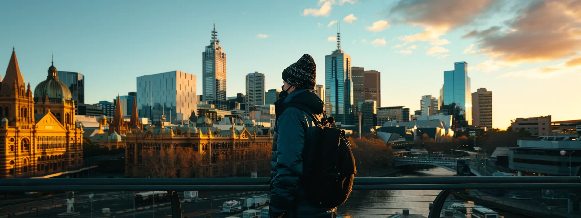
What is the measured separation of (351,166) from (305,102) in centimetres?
53

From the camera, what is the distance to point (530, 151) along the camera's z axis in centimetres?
4159

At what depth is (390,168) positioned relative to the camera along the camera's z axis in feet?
235

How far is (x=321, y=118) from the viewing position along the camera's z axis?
2.63 meters

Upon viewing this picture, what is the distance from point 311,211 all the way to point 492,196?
91.0 inches

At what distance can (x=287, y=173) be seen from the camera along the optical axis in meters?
2.33

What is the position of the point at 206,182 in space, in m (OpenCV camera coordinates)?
(-0.71, 0.62, 3.14)

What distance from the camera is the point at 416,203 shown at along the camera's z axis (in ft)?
138

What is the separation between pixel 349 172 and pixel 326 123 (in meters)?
0.38

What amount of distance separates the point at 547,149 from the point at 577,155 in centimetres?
283

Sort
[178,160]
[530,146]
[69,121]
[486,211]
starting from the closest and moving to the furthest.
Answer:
[486,211]
[530,146]
[178,160]
[69,121]

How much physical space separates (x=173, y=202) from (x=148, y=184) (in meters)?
0.29

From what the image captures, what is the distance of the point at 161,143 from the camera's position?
58.2 meters

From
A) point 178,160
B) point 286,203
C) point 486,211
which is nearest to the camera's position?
point 286,203

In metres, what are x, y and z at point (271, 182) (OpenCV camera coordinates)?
(-0.12, 0.48, 2.43)

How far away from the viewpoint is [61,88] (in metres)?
68.2

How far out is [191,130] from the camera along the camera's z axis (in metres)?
60.2

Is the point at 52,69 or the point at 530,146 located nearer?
the point at 530,146

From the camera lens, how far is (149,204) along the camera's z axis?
142 inches

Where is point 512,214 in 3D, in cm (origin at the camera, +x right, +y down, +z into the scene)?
(220, 105, 371)

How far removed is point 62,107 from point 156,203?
7250cm

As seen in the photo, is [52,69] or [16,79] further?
[52,69]

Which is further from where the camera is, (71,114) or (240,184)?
(71,114)
